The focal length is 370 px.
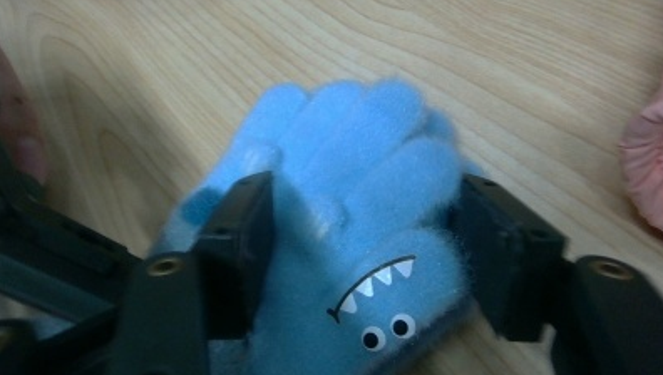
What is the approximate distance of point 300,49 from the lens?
0.508ft

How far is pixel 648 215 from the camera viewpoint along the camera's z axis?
9.0cm

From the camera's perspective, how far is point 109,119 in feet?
0.516

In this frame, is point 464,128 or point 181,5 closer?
point 464,128

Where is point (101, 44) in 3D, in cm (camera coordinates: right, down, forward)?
(-11.7, -7.3, 18.2)

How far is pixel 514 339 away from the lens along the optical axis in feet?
0.234

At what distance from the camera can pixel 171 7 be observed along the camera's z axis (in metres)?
0.185

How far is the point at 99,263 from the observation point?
3.51 inches

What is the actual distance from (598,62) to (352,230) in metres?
0.108

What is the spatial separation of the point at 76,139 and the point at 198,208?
0.103 metres

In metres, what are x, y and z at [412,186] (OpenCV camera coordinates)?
(0.021, 0.000, 0.094)

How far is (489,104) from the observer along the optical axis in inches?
4.98

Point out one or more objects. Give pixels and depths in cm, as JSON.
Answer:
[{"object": "glove", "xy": [349, 153], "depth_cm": 10.4}]

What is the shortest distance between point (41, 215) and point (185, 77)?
0.306 ft

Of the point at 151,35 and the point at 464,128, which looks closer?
the point at 464,128

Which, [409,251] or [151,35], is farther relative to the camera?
[151,35]

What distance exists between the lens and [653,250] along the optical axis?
0.098m

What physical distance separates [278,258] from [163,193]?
0.073 meters
